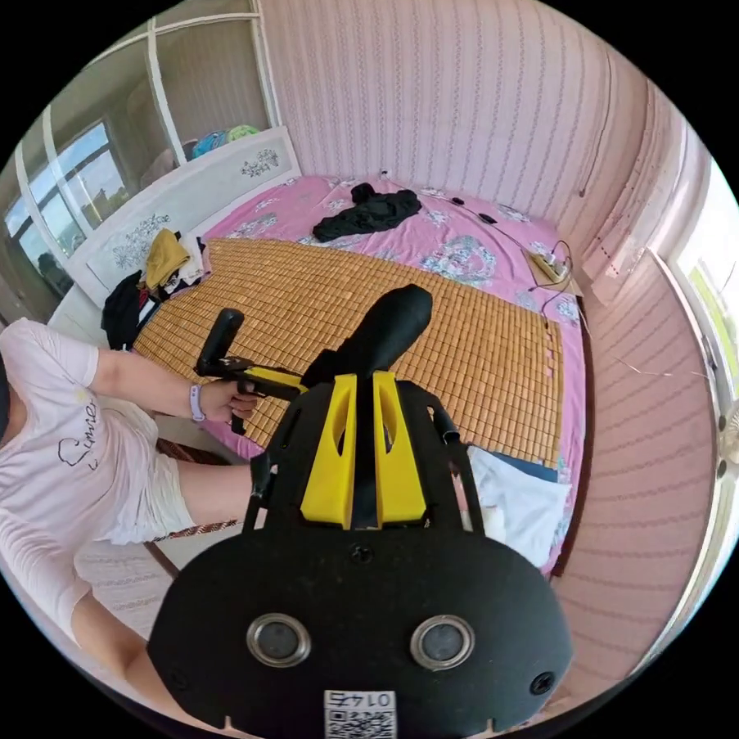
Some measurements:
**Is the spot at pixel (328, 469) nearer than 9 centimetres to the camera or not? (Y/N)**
Y

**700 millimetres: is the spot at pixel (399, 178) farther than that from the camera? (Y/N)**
Y

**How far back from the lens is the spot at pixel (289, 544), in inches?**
around 1.7 inches

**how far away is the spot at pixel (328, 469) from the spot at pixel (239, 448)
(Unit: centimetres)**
around 61.6 centimetres

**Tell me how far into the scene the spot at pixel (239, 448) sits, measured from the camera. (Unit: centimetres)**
around 54.6 centimetres

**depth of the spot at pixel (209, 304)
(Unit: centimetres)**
around 80.6 centimetres

